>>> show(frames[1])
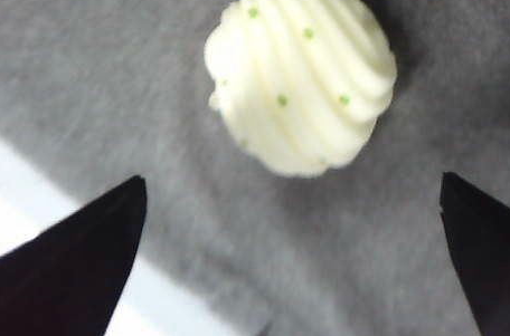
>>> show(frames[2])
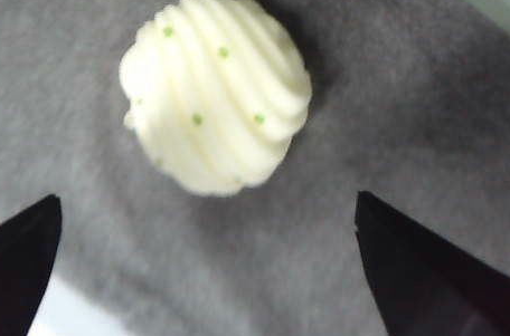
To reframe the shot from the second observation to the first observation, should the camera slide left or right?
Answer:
Left.
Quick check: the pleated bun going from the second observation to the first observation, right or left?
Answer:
Right.
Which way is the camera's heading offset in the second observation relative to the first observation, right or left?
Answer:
Right.
